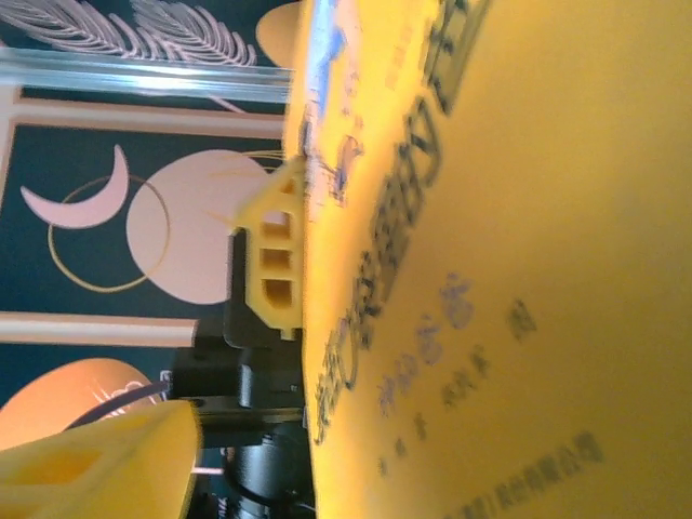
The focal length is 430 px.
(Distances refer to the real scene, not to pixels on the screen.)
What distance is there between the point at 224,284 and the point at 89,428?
0.607 metres

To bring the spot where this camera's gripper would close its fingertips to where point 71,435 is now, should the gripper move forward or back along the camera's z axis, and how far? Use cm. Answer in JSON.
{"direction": "back", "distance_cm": 2.0}

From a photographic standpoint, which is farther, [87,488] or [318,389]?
[318,389]

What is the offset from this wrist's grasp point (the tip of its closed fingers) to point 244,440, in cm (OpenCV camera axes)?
(-3.7, 2.7, 5.4)

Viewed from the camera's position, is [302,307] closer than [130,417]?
No

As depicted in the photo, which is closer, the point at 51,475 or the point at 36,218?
the point at 51,475

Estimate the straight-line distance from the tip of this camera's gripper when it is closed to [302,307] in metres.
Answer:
0.060

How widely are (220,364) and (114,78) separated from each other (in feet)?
2.316

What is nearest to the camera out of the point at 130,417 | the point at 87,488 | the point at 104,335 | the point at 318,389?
the point at 87,488

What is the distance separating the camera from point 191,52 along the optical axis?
2.178 ft

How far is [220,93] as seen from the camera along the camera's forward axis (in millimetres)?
708

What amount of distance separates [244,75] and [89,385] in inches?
21.24

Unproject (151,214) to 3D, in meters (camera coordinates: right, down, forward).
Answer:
(-0.307, -0.078, 0.674)

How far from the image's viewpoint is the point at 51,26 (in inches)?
23.89

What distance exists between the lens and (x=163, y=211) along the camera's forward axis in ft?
2.222

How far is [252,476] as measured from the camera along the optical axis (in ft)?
0.527

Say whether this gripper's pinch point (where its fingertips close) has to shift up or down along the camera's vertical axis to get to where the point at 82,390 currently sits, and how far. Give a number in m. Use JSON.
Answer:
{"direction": "down", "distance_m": 0.151}

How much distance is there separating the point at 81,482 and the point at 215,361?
102 millimetres

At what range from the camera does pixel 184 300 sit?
655 mm

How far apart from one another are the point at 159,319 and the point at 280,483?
1.812 ft

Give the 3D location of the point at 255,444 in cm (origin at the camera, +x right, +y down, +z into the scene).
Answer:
(-3.2, 6.3, 14.9)

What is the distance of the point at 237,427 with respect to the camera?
0.482 feet

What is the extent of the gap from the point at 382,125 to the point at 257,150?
0.665m

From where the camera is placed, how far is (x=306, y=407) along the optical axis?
0.145 meters

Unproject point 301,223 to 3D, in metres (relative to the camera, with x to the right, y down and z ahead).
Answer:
(-0.015, -0.014, 0.149)

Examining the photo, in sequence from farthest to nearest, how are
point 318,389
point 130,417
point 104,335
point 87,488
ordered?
point 104,335
point 318,389
point 130,417
point 87,488

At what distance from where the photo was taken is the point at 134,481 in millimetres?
68
